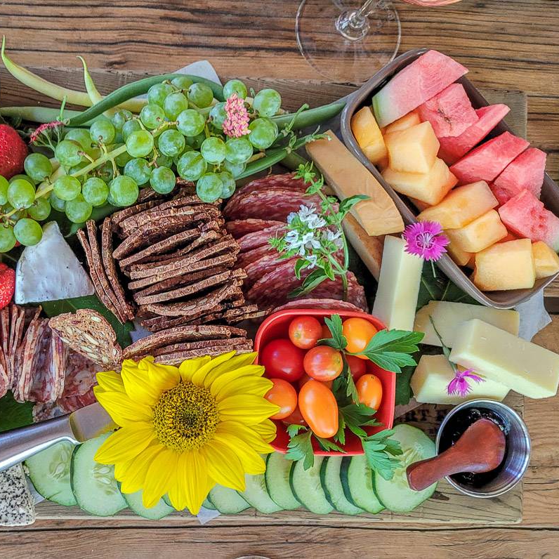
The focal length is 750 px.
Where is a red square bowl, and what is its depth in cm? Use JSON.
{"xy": [385, 376], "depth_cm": 47.0}
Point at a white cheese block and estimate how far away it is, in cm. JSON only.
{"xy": [508, 359], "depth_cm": 48.8}
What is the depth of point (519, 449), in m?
0.496
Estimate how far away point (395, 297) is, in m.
0.488
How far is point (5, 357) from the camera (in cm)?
47.3
